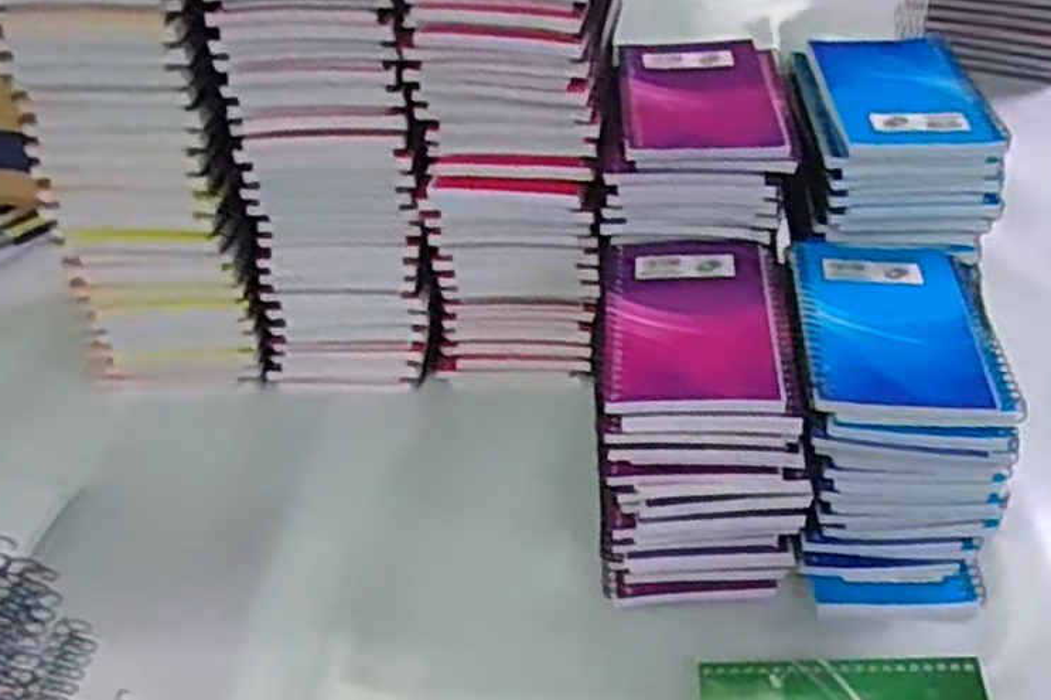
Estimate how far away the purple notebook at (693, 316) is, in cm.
52.2
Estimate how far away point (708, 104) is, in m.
0.575
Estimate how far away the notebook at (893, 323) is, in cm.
52.0
